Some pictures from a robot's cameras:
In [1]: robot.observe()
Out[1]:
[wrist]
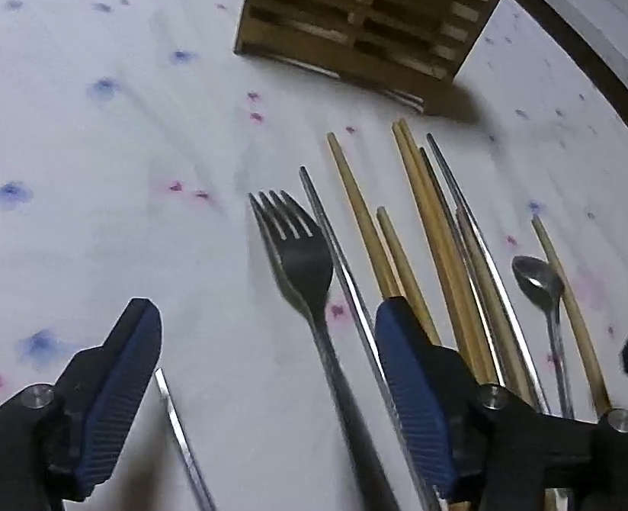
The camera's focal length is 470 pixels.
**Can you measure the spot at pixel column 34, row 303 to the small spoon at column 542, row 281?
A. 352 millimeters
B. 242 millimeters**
B

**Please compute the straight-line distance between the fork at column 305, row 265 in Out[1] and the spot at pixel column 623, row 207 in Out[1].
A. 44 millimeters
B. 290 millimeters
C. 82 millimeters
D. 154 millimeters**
B

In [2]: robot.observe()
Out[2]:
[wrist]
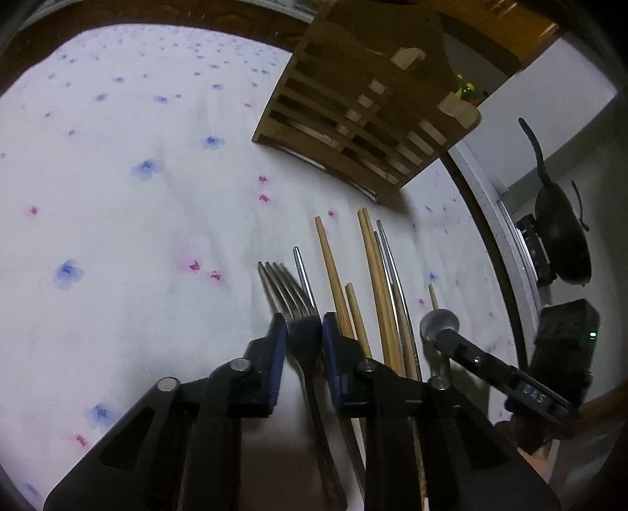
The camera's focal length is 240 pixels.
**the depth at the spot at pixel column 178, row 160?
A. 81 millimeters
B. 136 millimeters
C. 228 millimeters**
B

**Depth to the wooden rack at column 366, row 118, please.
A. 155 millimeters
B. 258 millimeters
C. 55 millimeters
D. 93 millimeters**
A

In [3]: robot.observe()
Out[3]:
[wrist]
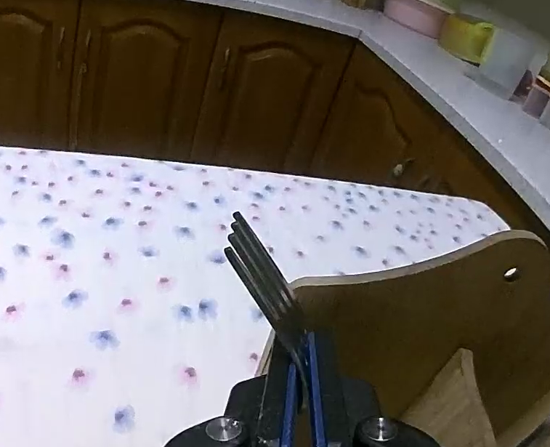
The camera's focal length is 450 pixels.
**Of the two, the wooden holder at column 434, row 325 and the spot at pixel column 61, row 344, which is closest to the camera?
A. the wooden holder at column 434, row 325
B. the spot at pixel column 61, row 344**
A

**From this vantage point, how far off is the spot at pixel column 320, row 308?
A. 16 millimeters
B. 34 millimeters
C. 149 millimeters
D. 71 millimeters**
C

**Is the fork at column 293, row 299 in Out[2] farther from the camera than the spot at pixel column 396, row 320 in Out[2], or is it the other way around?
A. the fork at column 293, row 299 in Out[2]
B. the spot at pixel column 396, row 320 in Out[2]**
B

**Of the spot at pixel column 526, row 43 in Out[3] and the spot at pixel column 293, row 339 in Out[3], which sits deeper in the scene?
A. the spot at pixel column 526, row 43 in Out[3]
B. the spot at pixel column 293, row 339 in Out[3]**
A

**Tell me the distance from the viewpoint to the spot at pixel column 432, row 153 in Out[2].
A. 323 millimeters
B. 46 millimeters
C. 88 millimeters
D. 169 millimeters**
D

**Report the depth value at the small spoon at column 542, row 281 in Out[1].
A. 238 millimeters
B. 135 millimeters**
A

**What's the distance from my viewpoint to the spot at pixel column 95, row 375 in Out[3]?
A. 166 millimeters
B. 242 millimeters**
B

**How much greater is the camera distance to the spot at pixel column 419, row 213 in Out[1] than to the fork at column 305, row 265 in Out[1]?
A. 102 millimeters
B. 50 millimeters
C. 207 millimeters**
B

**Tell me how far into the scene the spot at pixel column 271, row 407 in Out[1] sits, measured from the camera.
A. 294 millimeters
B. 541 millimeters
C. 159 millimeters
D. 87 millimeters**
C

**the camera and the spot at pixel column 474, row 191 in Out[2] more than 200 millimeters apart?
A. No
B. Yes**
B

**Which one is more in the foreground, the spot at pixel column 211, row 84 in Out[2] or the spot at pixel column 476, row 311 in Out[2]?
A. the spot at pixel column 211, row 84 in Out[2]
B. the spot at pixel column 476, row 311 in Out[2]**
A

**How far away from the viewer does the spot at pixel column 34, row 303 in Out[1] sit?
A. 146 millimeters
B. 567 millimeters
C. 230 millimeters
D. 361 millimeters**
A

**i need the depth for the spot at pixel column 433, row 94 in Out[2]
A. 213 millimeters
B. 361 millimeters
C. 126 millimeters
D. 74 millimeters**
C

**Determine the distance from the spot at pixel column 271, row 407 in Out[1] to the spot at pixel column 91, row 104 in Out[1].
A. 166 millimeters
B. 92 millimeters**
A

